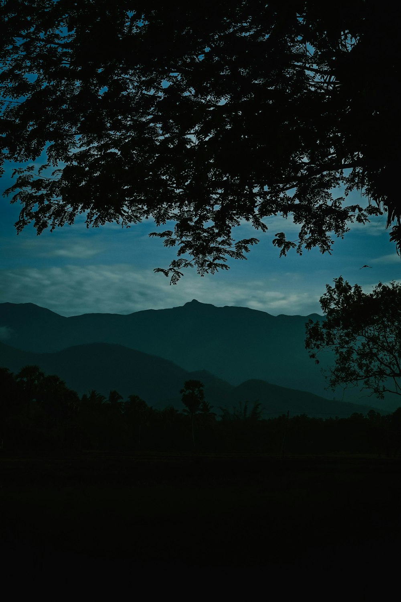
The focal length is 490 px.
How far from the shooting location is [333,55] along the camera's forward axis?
11945 mm

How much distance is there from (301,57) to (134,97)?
4641 millimetres

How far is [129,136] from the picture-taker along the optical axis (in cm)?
1355

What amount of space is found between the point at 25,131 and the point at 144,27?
428cm

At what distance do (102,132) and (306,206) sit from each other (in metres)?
7.21

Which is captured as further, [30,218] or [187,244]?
[187,244]

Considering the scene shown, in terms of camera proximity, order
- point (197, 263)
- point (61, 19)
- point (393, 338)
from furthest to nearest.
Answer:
point (393, 338) > point (197, 263) > point (61, 19)

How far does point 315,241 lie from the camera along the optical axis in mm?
17500

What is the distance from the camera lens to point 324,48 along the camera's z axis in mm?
12211

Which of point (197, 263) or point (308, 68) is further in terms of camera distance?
point (197, 263)

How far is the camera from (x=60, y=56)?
1355cm

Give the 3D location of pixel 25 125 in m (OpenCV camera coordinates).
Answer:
(-4.81, -4.82, 13.44)

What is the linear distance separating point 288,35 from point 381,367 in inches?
883

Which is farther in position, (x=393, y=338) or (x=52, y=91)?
(x=393, y=338)

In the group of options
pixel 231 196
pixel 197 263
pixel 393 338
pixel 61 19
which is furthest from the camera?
pixel 393 338

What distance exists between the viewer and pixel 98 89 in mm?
13727

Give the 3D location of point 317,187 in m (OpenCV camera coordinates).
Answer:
(3.90, -3.78, 16.25)

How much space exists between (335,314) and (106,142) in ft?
67.5

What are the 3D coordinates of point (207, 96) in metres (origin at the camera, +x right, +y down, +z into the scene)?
(0.18, -5.51, 13.13)

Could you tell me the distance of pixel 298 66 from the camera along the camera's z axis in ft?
42.0

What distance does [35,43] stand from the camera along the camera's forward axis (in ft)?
44.1

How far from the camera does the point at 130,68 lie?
514 inches

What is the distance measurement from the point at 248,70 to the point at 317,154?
318 cm
